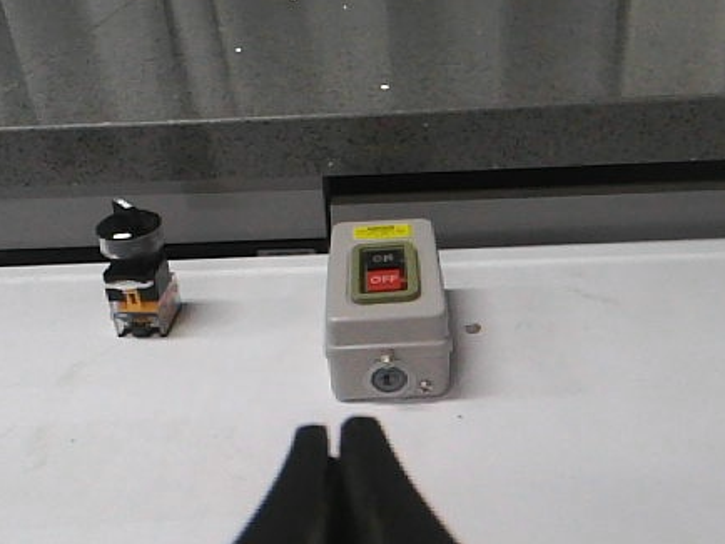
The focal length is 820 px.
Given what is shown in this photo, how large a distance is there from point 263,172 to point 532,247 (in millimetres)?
174

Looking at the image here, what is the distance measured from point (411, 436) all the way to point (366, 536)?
0.971 ft

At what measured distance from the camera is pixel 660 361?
0.412 meters

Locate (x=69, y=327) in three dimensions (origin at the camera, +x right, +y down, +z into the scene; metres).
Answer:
(-0.169, 0.032, 0.470)

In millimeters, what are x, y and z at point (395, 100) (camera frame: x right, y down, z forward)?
(19, -103, 493)

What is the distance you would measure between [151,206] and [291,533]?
467 mm

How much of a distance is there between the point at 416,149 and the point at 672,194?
0.530 ft

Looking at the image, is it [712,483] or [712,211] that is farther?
[712,211]

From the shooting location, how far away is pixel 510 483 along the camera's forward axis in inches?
13.66

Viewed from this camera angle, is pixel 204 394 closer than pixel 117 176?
Yes

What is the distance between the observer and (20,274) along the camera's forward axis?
20.80 inches

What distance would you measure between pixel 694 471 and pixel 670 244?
7.86 inches

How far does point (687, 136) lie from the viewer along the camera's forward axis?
47.2cm

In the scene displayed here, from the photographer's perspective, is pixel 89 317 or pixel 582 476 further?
pixel 89 317

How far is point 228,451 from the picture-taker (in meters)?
0.374

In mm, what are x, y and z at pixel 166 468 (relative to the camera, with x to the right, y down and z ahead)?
(-87, 87, 366)

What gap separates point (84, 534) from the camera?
0.335m

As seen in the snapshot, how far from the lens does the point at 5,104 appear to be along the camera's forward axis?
0.527m

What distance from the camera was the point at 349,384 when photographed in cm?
38.9

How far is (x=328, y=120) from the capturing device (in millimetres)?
476

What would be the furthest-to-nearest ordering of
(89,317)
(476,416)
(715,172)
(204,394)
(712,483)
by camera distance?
1. (715,172)
2. (89,317)
3. (204,394)
4. (476,416)
5. (712,483)

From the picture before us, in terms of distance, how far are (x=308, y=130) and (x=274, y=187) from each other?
54 millimetres

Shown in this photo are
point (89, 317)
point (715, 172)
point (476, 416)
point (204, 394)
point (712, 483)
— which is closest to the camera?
point (712, 483)
